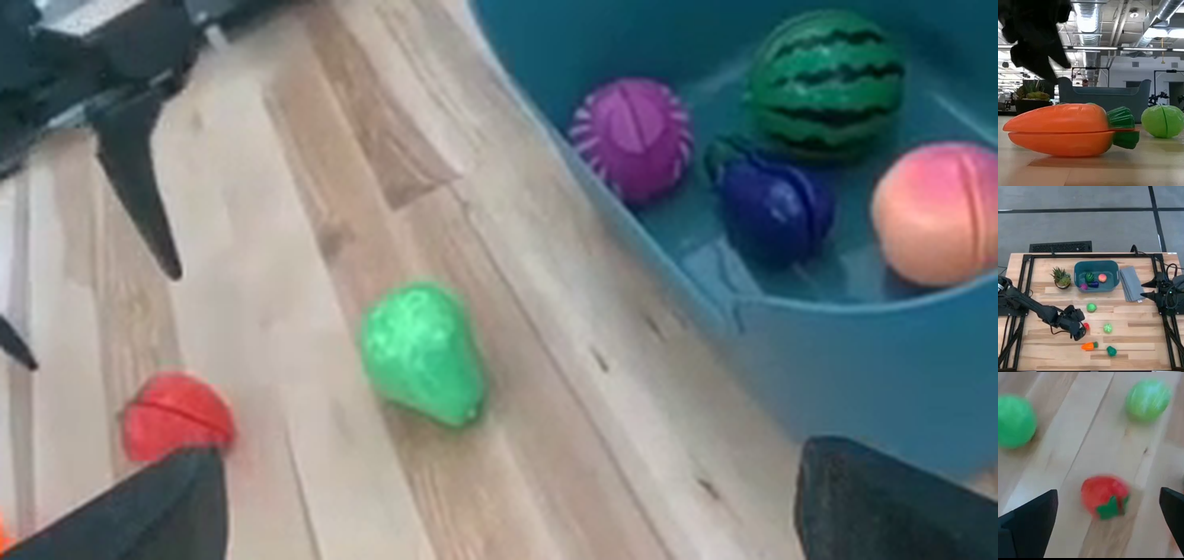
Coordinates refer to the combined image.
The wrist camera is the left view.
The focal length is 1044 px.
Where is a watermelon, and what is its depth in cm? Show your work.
Position in the image: (826, 76)
Edges: (747, 85), (903, 85)
Apparent span = 903 - 747 = 156 px
True span ≈ 6.1 cm
Distance = focal length × true span / apparent span = 1044 × 6.1 / 156 = 40.8 cm
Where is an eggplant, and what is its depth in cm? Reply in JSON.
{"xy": [775, 200], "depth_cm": 40.8}
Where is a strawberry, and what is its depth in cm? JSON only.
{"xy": [177, 414], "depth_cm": 45.6}
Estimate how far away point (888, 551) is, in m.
0.089
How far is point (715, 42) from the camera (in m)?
0.498
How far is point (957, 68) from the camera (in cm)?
43.9
